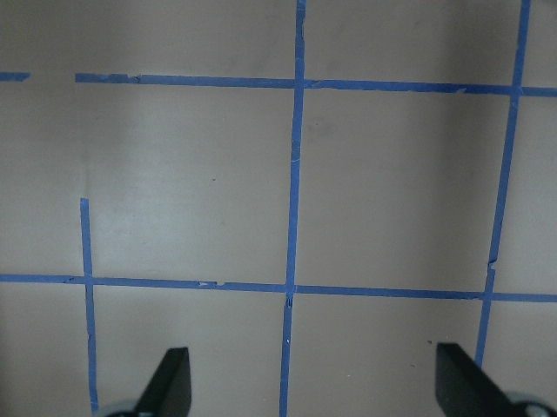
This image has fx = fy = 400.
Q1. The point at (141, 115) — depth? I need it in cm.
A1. ~46 cm

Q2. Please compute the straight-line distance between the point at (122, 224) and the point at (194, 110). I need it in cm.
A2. ~16 cm

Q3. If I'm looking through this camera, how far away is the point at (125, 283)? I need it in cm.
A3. ~49 cm

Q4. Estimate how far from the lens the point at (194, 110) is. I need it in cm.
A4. ~46 cm

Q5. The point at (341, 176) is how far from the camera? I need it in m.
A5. ~0.46 m

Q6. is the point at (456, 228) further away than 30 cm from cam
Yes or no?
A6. Yes

